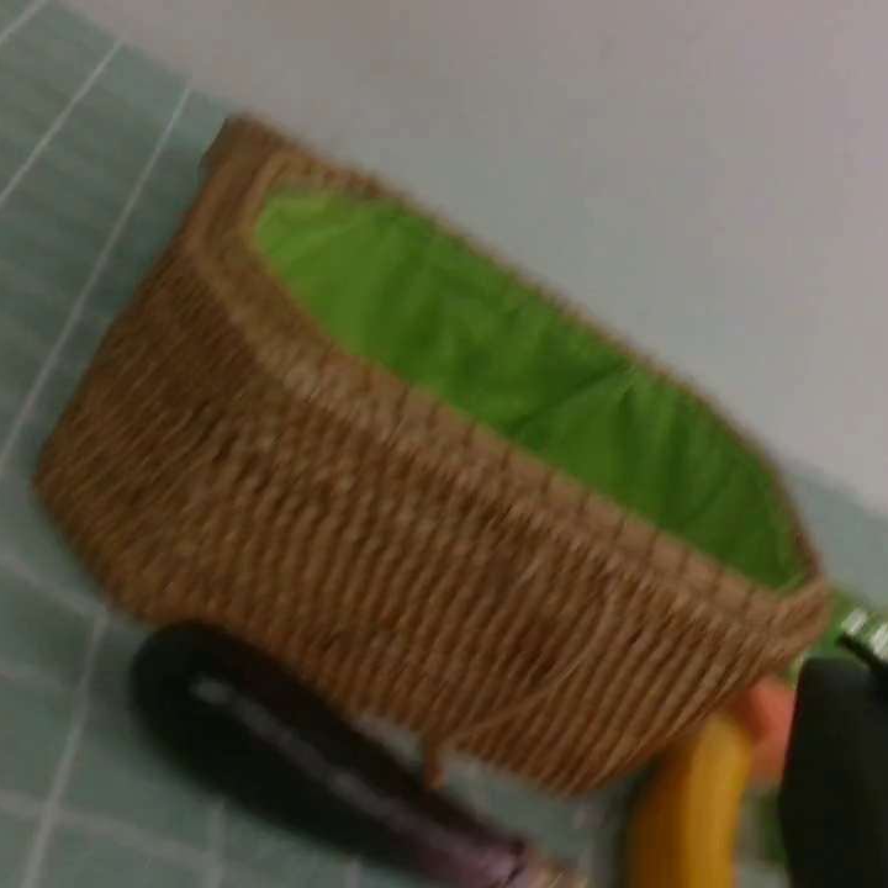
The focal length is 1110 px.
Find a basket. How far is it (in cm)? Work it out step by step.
Position in the image: (380, 556)
Opposite edges: (116, 320), (759, 677)
Size in the image = √((759 - 116)² + (677 - 320)²) = 735 px
Physical size ≈ 24.3 cm
Depth = focal length · physical size / size in the image = 1110 · 24.3 / 735 = 36.7 cm
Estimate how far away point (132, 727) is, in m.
0.345
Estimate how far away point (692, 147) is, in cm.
71.0
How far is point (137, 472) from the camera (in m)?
0.355
